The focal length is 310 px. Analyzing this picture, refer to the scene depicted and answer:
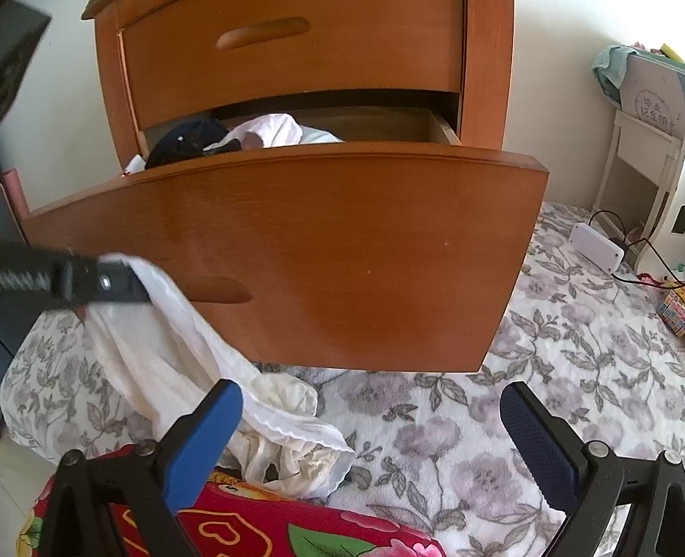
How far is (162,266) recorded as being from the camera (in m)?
0.167

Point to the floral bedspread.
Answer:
[538, 389]

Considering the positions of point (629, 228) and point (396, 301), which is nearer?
point (396, 301)

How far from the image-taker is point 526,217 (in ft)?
0.381

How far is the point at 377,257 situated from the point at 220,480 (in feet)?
0.595

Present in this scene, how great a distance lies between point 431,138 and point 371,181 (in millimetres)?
286

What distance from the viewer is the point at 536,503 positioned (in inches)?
7.68

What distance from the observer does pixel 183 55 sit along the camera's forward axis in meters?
0.241

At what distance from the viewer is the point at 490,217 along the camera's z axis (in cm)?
12.0

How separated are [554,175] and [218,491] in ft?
2.728

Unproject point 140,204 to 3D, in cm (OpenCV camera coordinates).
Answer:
(-10.9, -4.0, 13.9)

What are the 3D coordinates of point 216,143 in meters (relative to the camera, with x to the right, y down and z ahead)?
(-0.127, -0.134, 0.270)

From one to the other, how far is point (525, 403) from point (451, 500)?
0.220 meters

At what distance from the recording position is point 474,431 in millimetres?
270

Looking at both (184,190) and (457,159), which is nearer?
(457,159)

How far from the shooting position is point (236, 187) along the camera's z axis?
12.8cm

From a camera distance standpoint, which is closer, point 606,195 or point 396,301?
point 396,301

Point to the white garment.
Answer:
[171, 354]

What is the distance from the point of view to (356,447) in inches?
10.81
